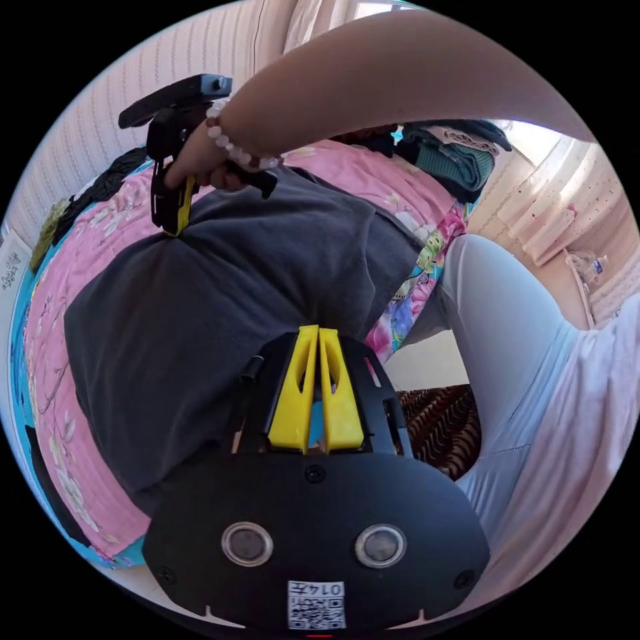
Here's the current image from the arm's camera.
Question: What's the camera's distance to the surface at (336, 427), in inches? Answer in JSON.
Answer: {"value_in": 2.6}

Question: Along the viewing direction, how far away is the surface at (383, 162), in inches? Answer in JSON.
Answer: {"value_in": 12.9}

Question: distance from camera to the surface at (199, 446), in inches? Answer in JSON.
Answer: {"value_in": 4.9}

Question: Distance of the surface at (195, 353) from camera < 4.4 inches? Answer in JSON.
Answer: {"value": false}

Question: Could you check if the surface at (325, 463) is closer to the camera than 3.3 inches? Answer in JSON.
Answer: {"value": true}

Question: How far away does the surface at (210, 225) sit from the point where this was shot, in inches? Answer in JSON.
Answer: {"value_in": 7.8}

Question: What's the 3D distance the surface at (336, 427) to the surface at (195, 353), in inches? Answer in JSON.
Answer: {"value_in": 5.7}

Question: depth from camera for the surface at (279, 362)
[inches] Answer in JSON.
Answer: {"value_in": 3.6}

